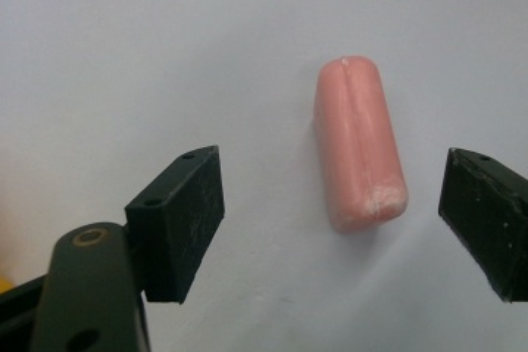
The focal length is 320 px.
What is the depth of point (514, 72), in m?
0.21
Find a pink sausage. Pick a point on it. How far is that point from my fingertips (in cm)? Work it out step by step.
Where the fingertips would meet: pixel (326, 161), depth ~ 10.8 cm
Pink sausage: pixel (361, 142), depth ~ 13.6 cm
Forward = object depth - fingertip depth = 13.6 - 10.8 = 2.8 cm
Right of the fingertips ~ 1.6 cm
Down from the fingertips ~ -1.0 cm
Total distance = sqrt(forward**2 + right**2 + down**2) = sqrt(2.8**2 + 1.6**2 + (-1.0)**2) = 3.4 cm
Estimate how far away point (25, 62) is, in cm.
20.0
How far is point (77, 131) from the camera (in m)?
0.19
